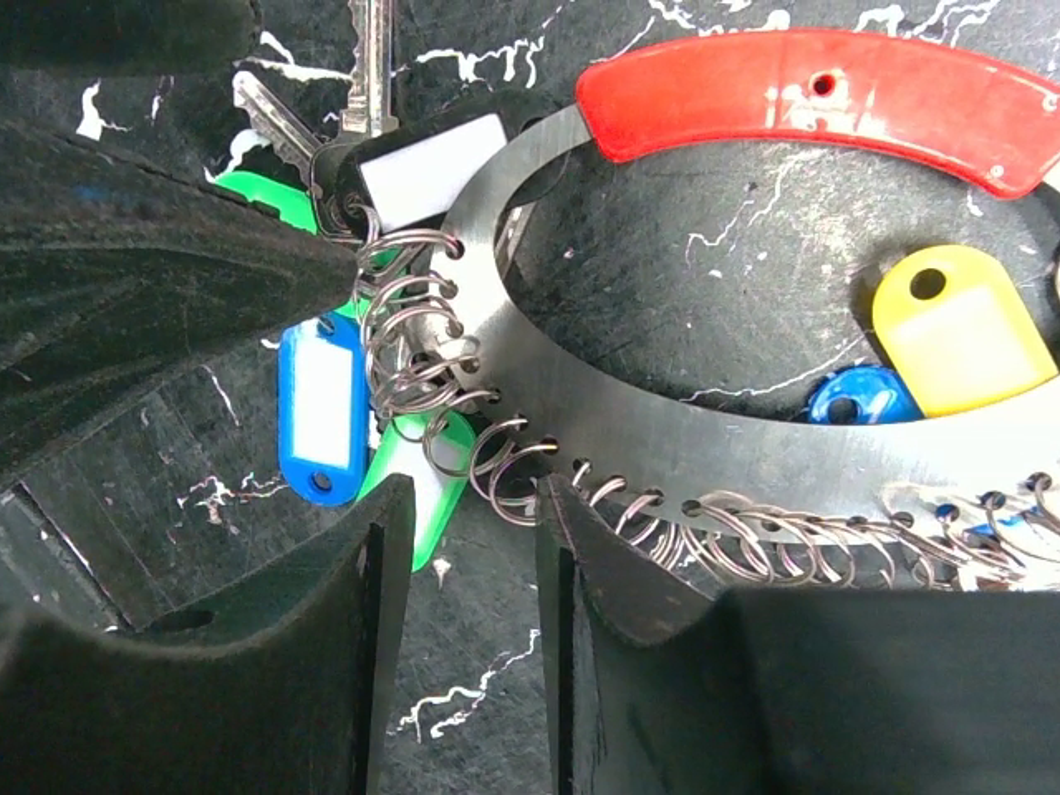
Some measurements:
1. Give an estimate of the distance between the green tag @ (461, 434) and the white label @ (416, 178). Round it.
5 centimetres
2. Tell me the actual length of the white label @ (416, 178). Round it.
3 centimetres
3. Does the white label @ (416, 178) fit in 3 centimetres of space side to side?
yes
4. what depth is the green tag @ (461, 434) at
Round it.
16 centimetres
